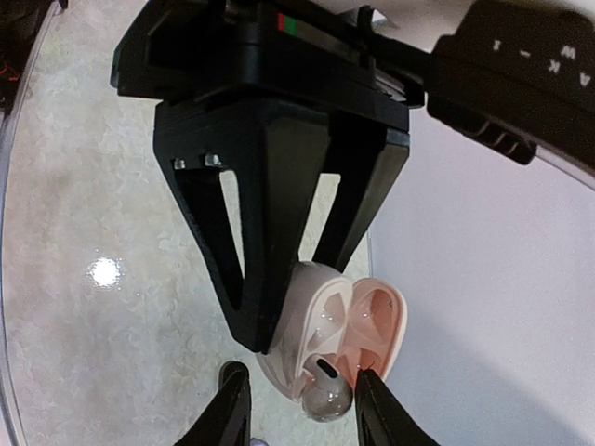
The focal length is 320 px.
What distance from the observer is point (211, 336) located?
0.403m

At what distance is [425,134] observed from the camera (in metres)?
0.701

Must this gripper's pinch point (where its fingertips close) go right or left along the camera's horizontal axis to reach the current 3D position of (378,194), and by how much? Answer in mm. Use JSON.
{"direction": "right", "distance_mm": 25}

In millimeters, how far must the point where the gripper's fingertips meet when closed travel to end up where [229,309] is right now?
34

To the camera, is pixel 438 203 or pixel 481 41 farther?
pixel 438 203

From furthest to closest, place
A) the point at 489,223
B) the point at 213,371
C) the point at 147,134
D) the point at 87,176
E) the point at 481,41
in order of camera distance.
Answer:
1. the point at 489,223
2. the point at 213,371
3. the point at 147,134
4. the point at 87,176
5. the point at 481,41

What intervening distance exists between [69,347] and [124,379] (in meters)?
0.077

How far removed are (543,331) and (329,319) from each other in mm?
663

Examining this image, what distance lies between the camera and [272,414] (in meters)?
0.459

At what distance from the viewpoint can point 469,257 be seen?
61.8 centimetres

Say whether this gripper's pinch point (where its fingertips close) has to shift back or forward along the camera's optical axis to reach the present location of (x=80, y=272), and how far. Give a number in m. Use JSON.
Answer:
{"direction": "forward", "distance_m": 0.193}

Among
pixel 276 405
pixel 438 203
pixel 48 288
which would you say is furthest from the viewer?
pixel 438 203

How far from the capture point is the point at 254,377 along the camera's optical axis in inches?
17.53

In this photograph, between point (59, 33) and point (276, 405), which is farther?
point (276, 405)

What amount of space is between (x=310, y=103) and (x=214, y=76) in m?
0.022

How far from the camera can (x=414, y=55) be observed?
63mm

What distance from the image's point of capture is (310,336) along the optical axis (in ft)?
0.291

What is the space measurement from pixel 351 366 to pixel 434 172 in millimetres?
676

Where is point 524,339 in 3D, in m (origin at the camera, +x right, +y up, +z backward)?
(0.472, -0.246, -0.515)

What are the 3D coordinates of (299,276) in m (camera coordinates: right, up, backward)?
(0.000, -0.016, -0.092)

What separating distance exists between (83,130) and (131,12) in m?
0.203

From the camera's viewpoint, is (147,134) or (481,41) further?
(147,134)

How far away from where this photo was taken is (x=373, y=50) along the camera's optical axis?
74 mm

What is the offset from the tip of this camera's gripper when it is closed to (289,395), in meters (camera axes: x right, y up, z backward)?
(-0.004, -0.003, 0.002)

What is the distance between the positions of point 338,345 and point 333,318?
0.036 feet

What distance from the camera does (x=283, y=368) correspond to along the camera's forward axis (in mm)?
92

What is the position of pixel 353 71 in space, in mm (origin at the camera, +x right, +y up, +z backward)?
(14, 39, -74)
